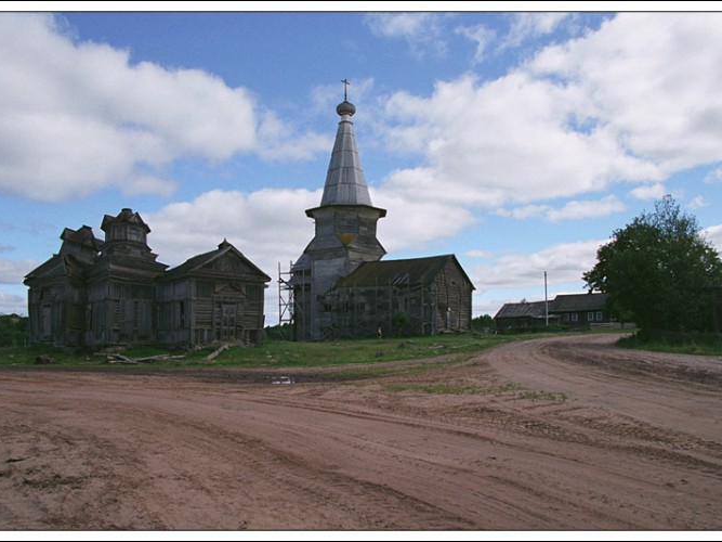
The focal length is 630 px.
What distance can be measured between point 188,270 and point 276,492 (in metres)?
25.7

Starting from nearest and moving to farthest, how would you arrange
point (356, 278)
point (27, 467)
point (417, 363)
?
point (27, 467) → point (417, 363) → point (356, 278)

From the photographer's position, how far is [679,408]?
11.9 metres

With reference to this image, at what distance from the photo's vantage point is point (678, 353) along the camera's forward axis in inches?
989

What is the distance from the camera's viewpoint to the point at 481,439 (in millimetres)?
9515

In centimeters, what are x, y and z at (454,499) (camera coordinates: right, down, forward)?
(99, 243, 669)

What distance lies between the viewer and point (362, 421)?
1122cm

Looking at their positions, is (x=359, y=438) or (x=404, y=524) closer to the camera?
(x=404, y=524)

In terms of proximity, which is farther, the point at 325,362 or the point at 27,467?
the point at 325,362

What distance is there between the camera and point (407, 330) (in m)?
44.6

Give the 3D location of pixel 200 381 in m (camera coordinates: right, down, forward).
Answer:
(-4.91, 3.37, 19.08)

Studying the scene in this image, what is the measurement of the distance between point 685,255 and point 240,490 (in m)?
29.7

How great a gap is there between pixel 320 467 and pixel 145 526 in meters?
2.52

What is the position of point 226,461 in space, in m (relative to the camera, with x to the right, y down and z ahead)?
(-1.81, 2.56, 8.41)

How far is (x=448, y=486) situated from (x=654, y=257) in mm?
27801

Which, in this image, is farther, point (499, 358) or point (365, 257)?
point (365, 257)

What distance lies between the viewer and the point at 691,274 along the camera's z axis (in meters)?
31.0

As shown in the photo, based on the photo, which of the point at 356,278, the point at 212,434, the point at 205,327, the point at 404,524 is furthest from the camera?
the point at 356,278

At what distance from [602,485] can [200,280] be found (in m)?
27.6

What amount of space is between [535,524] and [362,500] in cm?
179

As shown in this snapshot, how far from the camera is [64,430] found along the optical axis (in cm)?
1063

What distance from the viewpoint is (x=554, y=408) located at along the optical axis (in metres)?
12.2

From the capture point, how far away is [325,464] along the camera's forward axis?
8203 mm
